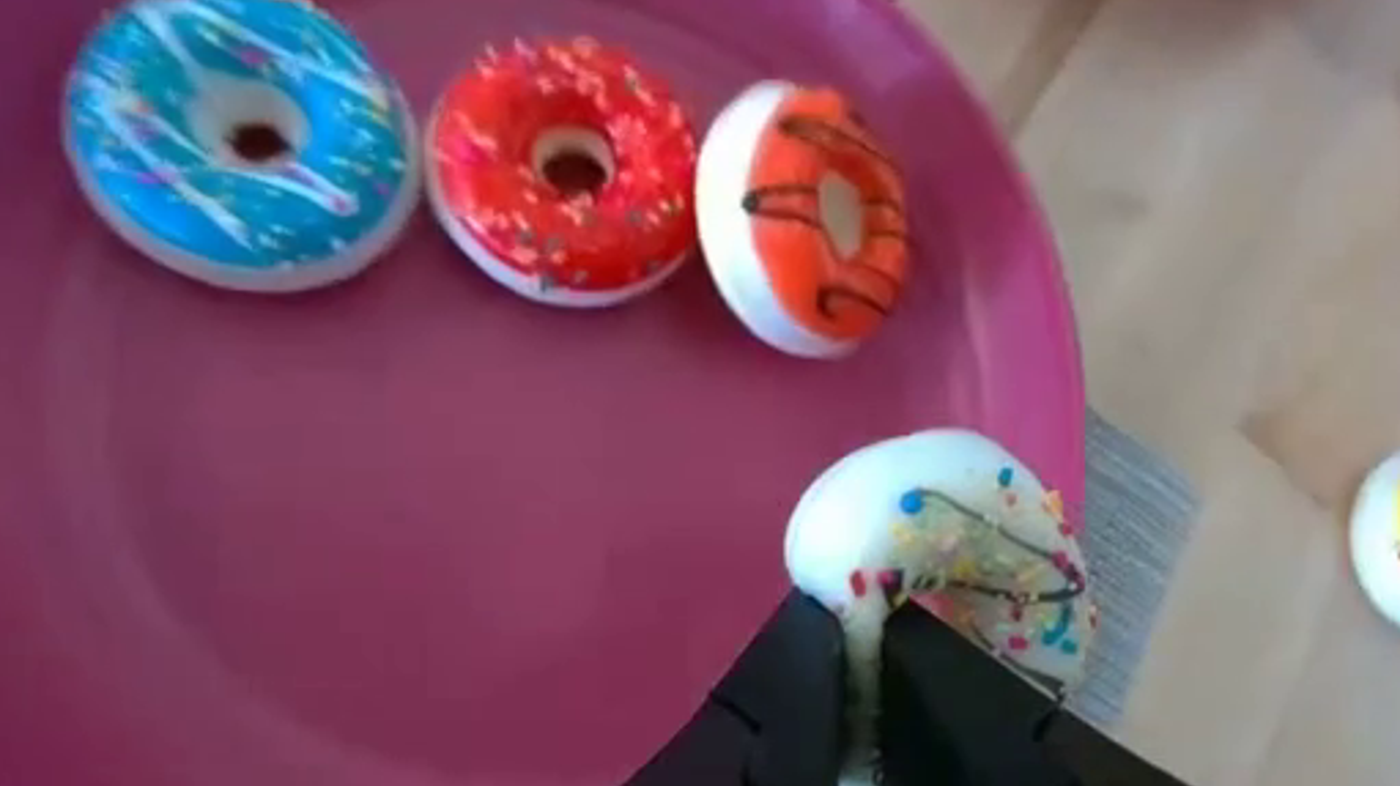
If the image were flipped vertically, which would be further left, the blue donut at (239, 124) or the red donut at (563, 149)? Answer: The blue donut.
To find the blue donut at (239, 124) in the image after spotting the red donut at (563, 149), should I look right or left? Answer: Left.
